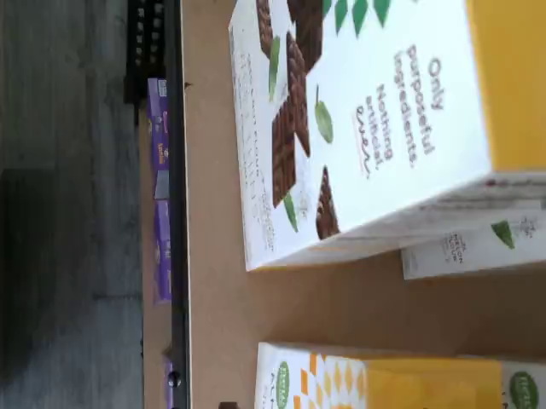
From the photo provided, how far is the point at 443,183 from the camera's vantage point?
103 millimetres

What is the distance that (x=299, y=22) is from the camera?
0.575ft

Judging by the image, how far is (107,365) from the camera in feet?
2.991

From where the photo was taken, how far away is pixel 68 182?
957 millimetres

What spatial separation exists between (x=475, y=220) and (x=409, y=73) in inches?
2.11

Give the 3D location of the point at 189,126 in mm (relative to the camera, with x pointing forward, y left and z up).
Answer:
(280, 49, 48)

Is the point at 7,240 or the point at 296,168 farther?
the point at 7,240

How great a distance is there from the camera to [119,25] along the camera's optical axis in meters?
1.049

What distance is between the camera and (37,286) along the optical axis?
90.5cm

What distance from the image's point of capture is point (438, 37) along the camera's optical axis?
0.101 meters

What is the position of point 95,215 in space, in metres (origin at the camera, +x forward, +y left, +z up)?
(0.959, 0.342, -0.002)

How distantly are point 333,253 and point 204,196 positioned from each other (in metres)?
0.095

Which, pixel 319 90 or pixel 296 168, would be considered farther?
pixel 296 168

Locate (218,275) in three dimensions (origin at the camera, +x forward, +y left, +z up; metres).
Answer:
(0.268, 0.032, -0.032)

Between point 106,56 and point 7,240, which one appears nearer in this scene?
point 7,240

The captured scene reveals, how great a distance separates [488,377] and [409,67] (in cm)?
9.2

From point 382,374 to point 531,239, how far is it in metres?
0.101

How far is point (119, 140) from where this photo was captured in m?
1.001

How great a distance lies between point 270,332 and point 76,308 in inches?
29.38

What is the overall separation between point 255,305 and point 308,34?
5.88 inches

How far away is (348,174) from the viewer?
142 mm

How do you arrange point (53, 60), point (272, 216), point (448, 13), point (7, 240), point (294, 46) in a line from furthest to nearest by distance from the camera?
point (53, 60) > point (7, 240) > point (272, 216) > point (294, 46) > point (448, 13)

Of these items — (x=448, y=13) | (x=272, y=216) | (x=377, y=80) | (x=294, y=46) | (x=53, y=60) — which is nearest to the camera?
(x=448, y=13)
